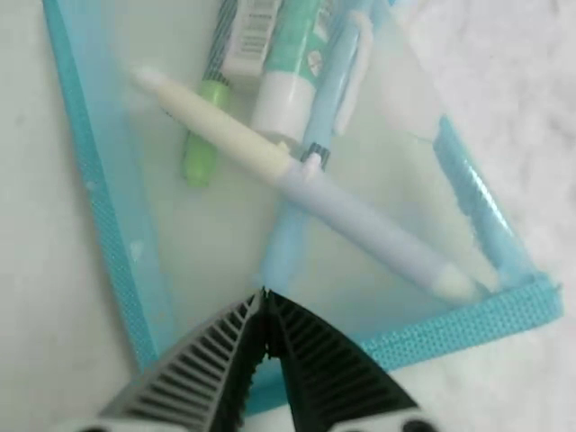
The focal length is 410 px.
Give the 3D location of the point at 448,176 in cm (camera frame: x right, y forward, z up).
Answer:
(5.7, 14.5, 1.4)

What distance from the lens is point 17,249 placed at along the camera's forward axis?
16.7 cm

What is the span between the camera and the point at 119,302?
0.150 m

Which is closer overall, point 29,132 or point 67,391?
point 67,391

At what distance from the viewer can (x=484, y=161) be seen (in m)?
0.148

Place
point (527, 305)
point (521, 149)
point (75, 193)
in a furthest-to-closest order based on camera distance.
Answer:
point (75, 193)
point (521, 149)
point (527, 305)

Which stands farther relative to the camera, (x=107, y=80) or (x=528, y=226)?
(x=107, y=80)

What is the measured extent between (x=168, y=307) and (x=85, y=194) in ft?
0.201

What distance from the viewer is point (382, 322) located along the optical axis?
0.136 m

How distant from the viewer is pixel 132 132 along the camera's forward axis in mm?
167

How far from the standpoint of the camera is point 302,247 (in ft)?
0.478

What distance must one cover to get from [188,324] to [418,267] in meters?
0.083

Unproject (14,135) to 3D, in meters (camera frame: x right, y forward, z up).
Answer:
(-0.122, 0.181, 0.036)

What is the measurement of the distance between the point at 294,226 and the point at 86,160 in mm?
86

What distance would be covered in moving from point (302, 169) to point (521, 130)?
8.1 centimetres

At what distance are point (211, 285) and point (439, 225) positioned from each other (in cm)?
8.4

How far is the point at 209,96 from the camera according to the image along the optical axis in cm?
15.9

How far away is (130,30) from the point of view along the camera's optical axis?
0.591ft

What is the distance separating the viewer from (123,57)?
0.175m

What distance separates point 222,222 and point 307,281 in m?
0.039

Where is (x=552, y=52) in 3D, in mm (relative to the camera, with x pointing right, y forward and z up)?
(100, 153, 62)

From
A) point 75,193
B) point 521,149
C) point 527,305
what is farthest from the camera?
point 75,193
